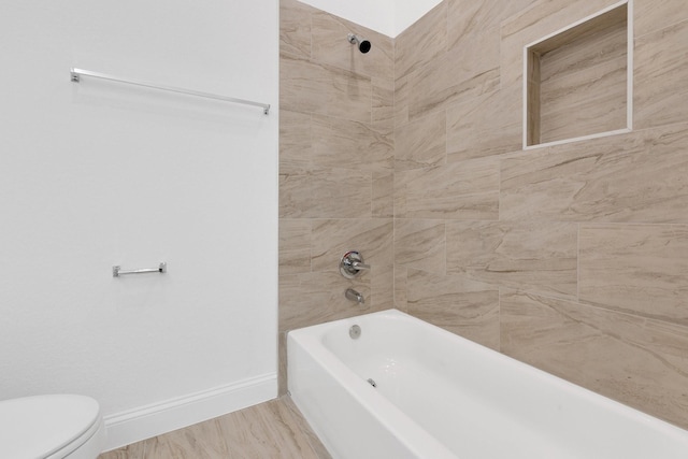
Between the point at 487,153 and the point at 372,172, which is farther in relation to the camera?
the point at 372,172

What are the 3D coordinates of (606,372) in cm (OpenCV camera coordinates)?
(94, 51, 112)

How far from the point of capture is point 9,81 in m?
1.15

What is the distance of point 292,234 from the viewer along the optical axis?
174cm

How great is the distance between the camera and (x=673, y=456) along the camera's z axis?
35.9 inches

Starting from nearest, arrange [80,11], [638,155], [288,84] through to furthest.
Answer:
[638,155], [80,11], [288,84]

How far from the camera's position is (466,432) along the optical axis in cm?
132

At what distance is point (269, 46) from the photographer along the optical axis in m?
1.66

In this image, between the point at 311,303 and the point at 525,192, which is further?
the point at 311,303

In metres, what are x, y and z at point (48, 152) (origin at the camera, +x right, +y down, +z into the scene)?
(-1.14, -0.30, 1.21)

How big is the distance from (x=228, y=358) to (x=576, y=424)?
1.51m

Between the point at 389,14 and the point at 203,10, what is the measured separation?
1.18 meters

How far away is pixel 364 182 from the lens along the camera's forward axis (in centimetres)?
196

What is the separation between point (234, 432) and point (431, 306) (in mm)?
1195

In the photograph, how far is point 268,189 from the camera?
168 cm

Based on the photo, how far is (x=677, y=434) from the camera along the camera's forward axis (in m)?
0.92

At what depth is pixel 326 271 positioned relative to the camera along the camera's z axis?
1853 millimetres

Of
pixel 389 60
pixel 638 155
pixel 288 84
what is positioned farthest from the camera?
pixel 389 60

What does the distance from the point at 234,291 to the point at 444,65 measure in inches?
65.1

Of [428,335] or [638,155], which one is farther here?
[428,335]

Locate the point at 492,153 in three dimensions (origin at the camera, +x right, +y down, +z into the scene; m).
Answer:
(0.70, -0.36, 1.46)

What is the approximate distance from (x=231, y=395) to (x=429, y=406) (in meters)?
1.00

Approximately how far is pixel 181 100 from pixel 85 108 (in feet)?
1.19
